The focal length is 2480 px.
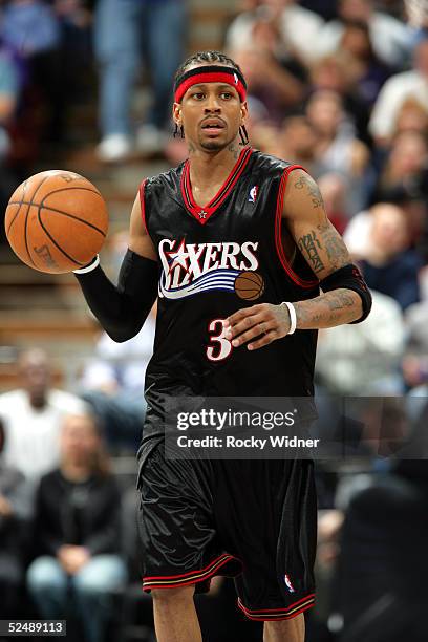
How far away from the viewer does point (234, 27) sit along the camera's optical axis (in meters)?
23.1

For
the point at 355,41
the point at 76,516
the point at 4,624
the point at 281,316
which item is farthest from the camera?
the point at 355,41

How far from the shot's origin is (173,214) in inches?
363

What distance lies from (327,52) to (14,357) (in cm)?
637

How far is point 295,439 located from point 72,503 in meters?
6.02

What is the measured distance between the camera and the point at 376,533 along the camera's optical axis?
43.3 feet

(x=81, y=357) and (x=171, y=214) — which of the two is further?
(x=81, y=357)

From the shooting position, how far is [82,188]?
30.1ft

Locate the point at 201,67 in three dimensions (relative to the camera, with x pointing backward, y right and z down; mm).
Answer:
(-9062, -44, -927)

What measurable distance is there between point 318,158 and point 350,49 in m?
2.59

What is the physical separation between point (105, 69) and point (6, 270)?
2.13 metres

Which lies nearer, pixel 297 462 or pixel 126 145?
pixel 297 462

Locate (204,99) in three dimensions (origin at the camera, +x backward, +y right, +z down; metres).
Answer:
(-9.05, -0.04, -0.81)

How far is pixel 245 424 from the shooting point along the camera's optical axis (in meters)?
9.16

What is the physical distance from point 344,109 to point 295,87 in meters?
1.04

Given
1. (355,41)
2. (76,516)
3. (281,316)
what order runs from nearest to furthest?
(281,316), (76,516), (355,41)

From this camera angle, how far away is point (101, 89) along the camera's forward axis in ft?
80.2

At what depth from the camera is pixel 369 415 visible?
1273 centimetres

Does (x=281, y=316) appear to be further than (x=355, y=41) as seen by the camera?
No

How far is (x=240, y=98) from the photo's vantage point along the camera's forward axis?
9.19 meters

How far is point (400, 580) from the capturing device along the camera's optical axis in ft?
42.6

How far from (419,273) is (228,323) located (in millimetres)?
8863

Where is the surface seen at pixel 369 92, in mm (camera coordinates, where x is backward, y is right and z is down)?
(-21844, 1374, -2012)
